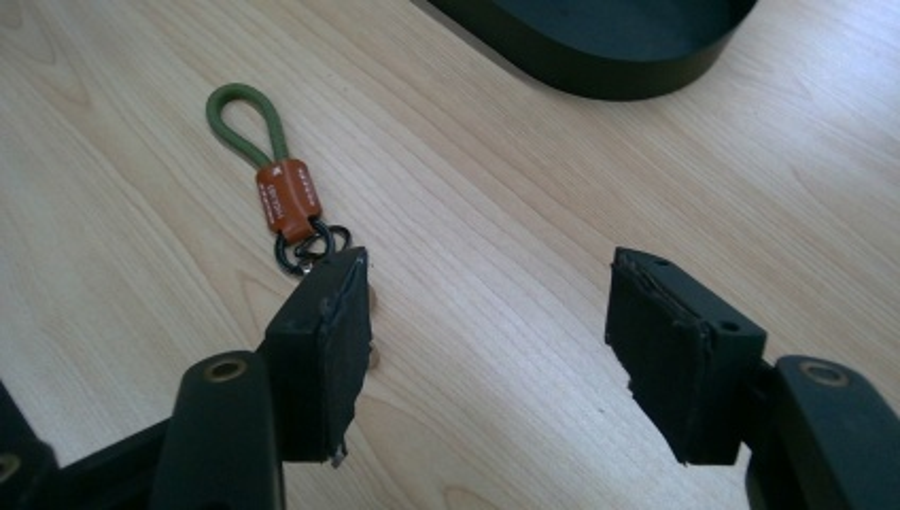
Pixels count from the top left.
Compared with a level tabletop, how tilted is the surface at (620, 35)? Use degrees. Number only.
0

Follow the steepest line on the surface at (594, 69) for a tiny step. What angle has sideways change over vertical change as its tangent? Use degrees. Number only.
3

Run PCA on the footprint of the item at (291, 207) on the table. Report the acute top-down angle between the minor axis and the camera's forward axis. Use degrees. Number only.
58

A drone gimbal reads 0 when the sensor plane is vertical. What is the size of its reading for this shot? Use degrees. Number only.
68

